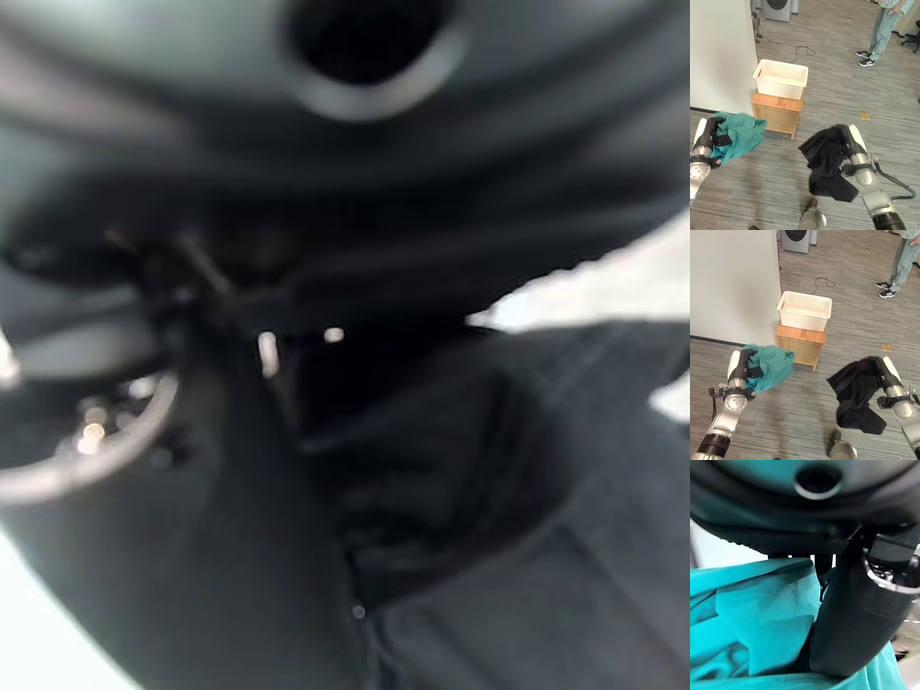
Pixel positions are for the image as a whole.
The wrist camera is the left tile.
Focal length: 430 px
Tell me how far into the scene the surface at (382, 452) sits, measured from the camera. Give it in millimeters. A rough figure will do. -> 95
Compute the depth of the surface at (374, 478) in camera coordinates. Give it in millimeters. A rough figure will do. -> 95
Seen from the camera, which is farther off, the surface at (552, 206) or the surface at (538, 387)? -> surface at (538, 387)
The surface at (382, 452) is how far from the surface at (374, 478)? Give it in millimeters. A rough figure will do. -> 6
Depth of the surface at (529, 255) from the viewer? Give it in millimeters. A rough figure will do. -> 70
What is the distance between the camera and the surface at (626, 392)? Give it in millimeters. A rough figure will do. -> 116
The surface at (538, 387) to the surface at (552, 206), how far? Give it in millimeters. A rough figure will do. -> 49
